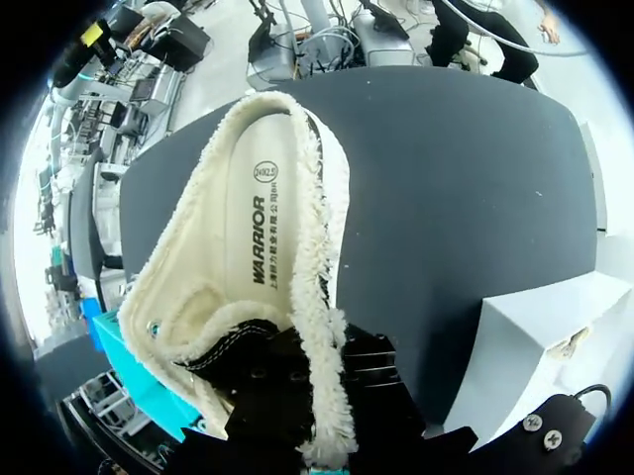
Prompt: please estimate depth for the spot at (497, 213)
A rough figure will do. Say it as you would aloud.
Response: twenty centimetres

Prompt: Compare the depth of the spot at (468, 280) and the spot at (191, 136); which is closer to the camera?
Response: the spot at (468, 280)

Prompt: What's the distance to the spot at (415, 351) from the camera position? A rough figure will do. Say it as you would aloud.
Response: twenty-four centimetres

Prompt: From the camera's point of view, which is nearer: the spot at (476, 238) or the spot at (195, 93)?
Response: the spot at (476, 238)

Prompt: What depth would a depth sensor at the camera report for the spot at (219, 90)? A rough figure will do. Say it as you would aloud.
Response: one hundred nine centimetres

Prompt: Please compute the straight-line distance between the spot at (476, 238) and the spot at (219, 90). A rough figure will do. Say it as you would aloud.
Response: one hundred seventy-one centimetres

